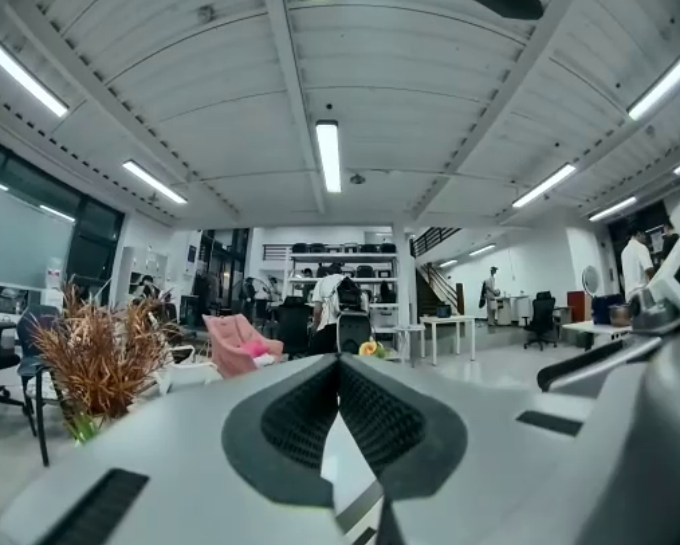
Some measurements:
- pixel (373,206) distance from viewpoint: 3714mm
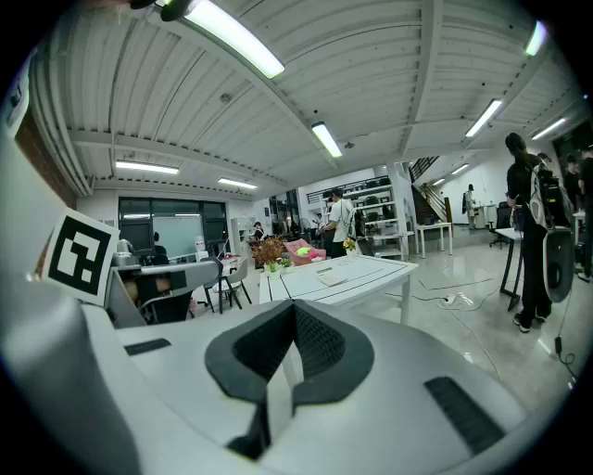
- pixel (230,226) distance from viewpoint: 4858mm
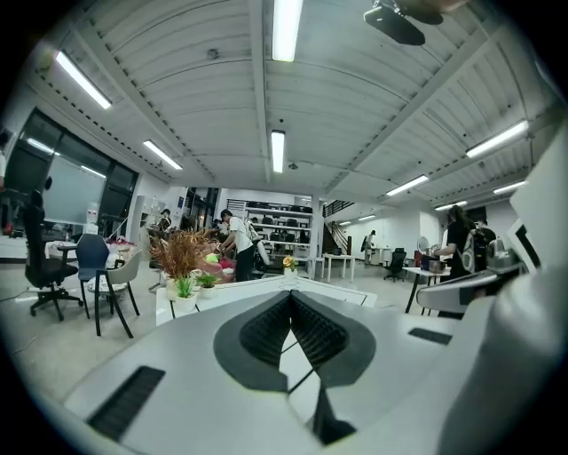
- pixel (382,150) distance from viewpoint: 2081mm
